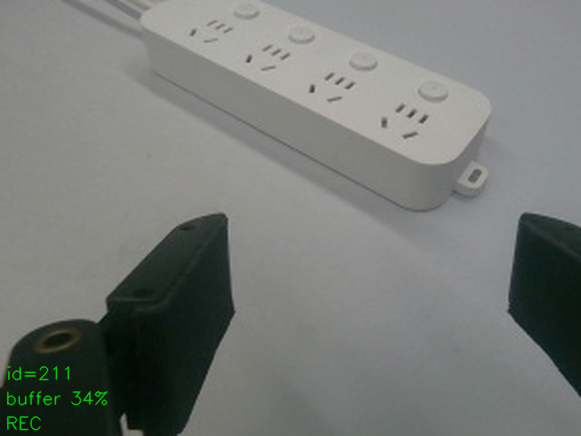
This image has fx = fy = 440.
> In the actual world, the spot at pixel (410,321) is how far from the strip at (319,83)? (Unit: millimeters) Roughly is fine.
123 millimetres
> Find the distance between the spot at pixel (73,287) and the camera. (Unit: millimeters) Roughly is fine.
184 millimetres
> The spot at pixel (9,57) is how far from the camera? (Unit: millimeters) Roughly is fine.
287 millimetres
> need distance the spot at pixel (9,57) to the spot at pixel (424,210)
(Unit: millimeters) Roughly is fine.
272 millimetres
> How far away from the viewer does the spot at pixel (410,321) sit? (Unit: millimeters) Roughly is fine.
174 millimetres
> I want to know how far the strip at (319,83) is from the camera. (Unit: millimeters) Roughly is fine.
220 millimetres
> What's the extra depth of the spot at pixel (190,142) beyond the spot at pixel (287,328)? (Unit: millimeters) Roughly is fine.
66 millimetres
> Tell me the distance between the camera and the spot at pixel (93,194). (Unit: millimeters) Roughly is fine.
216 millimetres
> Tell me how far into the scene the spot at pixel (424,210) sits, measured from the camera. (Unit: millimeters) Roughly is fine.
209 millimetres
